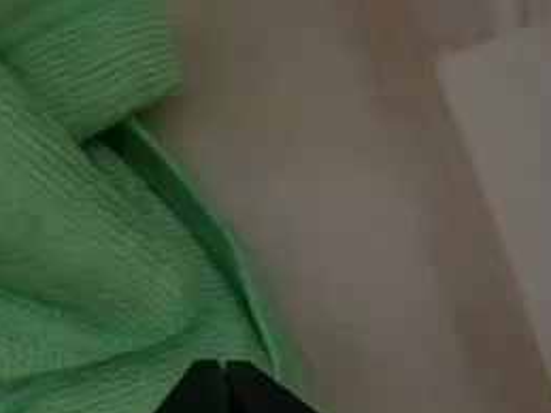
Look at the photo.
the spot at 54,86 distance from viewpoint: 5.9 in.
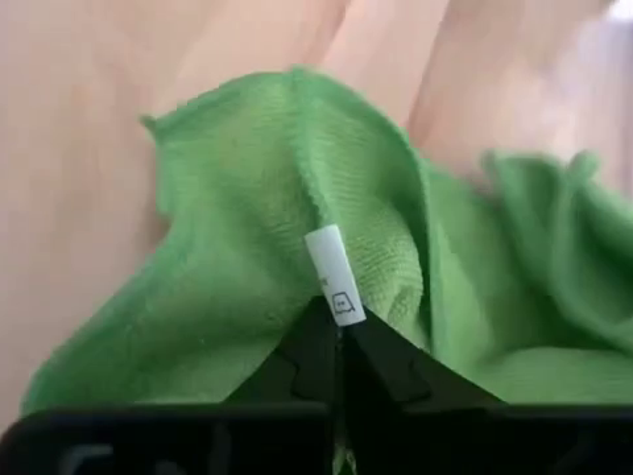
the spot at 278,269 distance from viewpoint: 4.7 in.
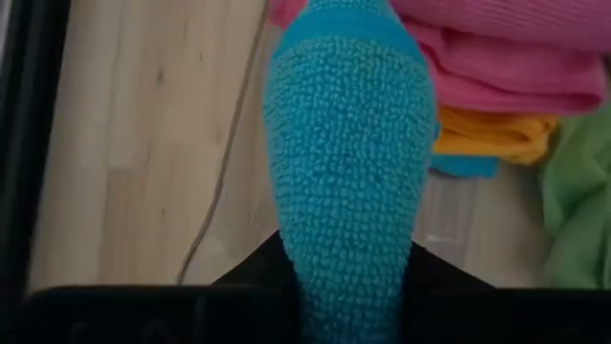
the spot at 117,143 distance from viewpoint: 7.6 in.
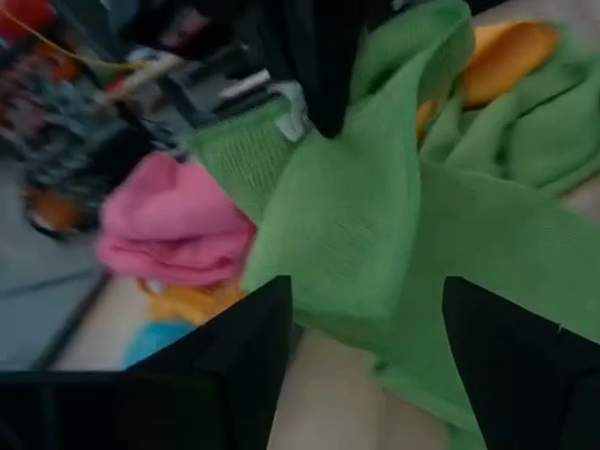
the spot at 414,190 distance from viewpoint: 5.0 in.
